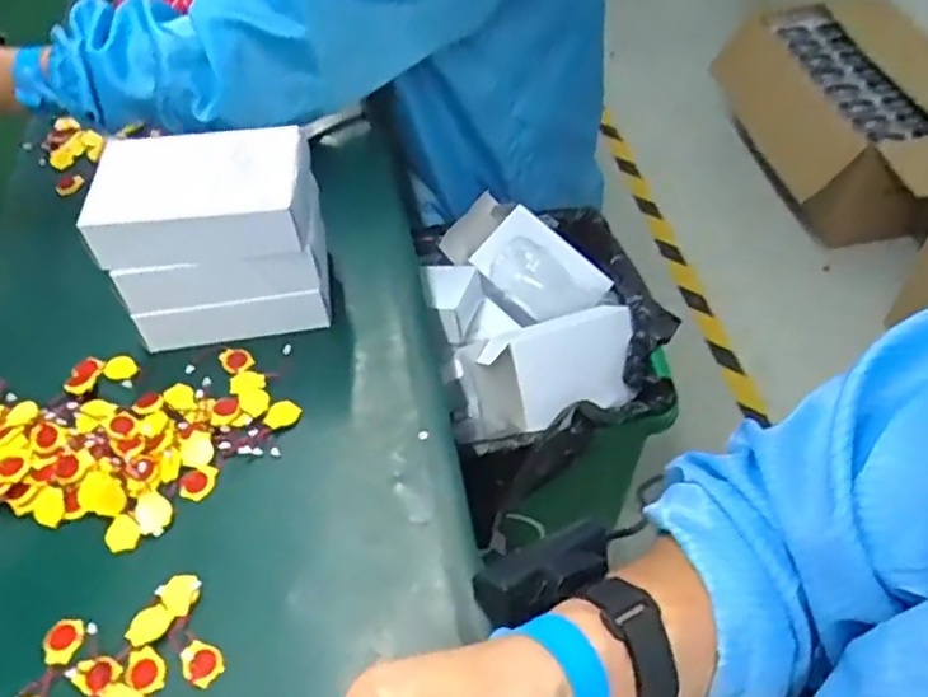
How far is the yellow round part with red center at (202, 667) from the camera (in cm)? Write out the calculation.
Edge pixels: (186, 680), (218, 648)
Physical span ≈ 2.5 cm
Apparent span = √((218 - 186)² + (680 - 648)²) = 45 px
Focal length ≈ 760 px
Distance = focal length × physical span / apparent span = 760 × 2.5 / 45 = 42.2 cm
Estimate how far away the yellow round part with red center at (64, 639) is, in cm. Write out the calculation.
Edge pixels: (78, 619), (46, 664)
Physical span ≈ 3.1 cm
Apparent span = √((78 - 46)² + (664 - 619)²) = 55 px
Distance = focal length × physical span / apparent span = 760 × 3.1 / 55 = 42.8 cm
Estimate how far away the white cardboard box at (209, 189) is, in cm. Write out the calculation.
Edge pixels: (79, 214), (313, 194)
Physical span ≈ 16.1 cm
Apparent span = √((313 - 79)² + (214 - 194)²) = 235 px
Distance = focal length × physical span / apparent span = 760 × 16.1 / 235 = 52.1 cm
